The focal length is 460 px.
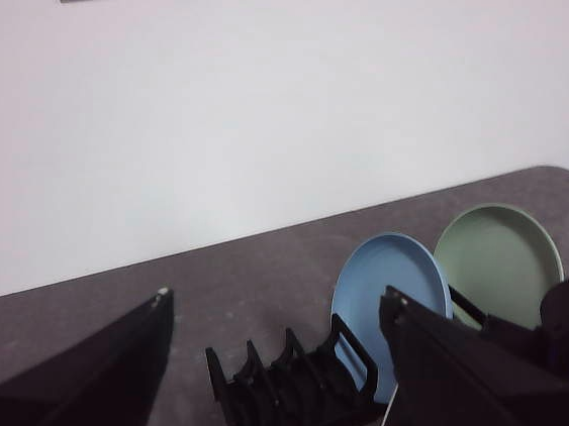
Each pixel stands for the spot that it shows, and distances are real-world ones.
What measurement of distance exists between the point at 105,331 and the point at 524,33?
1.075 metres

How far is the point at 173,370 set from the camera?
2.100 ft

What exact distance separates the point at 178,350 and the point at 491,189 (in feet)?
2.465

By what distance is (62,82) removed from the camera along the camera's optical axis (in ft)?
2.403

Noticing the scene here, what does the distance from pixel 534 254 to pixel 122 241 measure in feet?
2.237

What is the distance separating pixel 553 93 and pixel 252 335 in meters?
0.861

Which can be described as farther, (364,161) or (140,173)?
(364,161)

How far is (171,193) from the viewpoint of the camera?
2.836ft

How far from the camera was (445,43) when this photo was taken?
90.9cm

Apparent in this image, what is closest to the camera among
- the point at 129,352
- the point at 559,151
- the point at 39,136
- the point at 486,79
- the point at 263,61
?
the point at 129,352

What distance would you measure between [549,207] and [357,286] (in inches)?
21.39

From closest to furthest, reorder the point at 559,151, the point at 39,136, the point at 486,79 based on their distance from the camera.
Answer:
the point at 39,136
the point at 486,79
the point at 559,151

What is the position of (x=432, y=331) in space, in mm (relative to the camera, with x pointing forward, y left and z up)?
(101, -32, -26)

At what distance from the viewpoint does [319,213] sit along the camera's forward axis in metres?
0.993

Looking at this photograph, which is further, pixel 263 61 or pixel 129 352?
pixel 263 61

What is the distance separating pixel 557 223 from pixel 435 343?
91.5 cm

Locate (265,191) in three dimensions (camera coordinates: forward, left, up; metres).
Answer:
(0.927, 0.039, 0.044)

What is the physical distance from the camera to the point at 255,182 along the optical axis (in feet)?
2.991

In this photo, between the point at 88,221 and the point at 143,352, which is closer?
the point at 143,352

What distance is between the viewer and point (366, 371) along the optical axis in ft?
1.921

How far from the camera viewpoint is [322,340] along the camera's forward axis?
2.202ft

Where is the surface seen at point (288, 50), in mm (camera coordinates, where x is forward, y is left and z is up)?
(826, -7, 292)

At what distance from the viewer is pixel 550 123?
1069 millimetres
